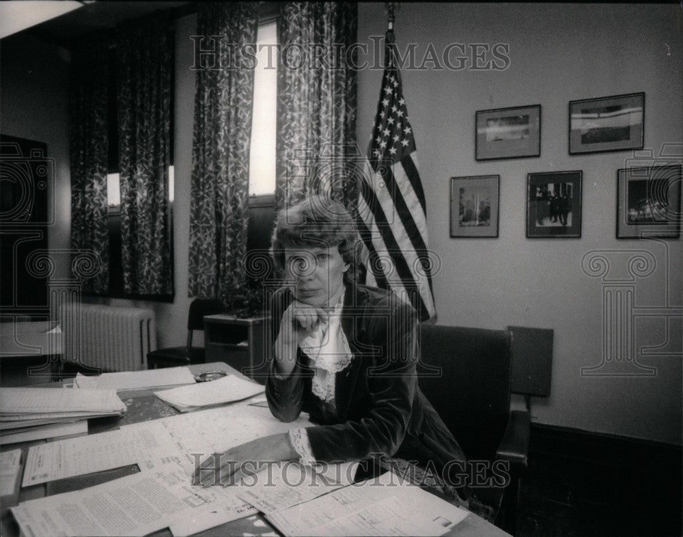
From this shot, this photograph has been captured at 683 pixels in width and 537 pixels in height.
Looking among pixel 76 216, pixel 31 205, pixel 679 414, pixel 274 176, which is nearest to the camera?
pixel 31 205

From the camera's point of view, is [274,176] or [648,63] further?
[274,176]

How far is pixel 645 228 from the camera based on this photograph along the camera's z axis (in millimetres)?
2191

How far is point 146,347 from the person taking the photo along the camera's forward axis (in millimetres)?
3285

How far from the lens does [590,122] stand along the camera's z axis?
2.28 meters

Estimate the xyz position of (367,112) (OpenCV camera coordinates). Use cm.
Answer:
(17, -101, 278)

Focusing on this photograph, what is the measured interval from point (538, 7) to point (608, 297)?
163cm

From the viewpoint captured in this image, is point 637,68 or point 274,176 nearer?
point 637,68

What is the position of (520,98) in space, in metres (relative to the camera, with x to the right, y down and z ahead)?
(1.01, -0.97, 2.43)

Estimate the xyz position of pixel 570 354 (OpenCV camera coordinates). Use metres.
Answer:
(1.25, 0.47, 2.34)

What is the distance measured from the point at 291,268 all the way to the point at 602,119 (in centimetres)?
212

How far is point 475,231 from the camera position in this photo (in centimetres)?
254

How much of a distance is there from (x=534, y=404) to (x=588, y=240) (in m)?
0.95

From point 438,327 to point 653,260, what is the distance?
159cm

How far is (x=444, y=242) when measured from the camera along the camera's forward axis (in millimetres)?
2621

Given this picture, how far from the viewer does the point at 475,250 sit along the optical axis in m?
2.55

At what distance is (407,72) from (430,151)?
20.4 inches

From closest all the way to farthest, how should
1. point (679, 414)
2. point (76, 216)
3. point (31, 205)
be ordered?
point (31, 205)
point (76, 216)
point (679, 414)

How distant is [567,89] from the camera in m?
2.33

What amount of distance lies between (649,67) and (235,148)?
2.44 metres

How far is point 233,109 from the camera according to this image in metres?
2.95

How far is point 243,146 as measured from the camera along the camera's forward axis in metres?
2.96
